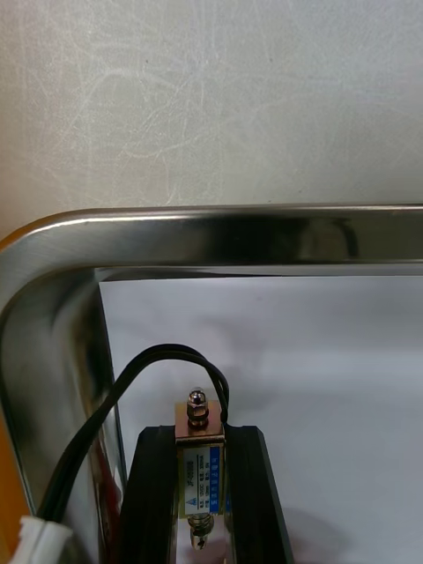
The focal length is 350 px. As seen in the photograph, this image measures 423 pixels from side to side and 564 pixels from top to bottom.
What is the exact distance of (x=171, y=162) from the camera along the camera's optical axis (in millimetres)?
94

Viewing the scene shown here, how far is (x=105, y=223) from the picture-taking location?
0.070 m

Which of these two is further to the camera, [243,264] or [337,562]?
[337,562]

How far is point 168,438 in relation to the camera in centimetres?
9.5

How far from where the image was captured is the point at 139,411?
0.383ft

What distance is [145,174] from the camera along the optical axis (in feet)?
0.313

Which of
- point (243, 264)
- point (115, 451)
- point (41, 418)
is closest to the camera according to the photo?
point (243, 264)

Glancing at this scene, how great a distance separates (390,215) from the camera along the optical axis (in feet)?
0.218

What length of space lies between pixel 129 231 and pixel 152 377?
2.36 inches

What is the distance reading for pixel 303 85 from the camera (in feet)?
0.285

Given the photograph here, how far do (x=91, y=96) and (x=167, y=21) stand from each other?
2.7cm

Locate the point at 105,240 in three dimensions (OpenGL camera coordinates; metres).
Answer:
(-0.020, 0.007, -0.071)

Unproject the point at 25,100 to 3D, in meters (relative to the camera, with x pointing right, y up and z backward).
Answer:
(-0.047, 0.046, -0.091)

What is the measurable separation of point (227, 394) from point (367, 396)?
45 millimetres

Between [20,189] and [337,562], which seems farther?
[337,562]

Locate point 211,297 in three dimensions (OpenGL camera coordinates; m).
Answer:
(0.003, -0.007, -0.103)

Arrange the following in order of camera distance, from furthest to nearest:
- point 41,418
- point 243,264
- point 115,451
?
point 115,451 > point 41,418 > point 243,264

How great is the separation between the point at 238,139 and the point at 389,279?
58 millimetres

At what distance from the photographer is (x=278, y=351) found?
0.353 ft

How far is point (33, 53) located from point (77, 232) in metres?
0.054

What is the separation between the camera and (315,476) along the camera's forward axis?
0.122 metres

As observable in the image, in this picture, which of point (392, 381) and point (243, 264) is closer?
point (243, 264)

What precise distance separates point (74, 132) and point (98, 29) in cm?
2.6
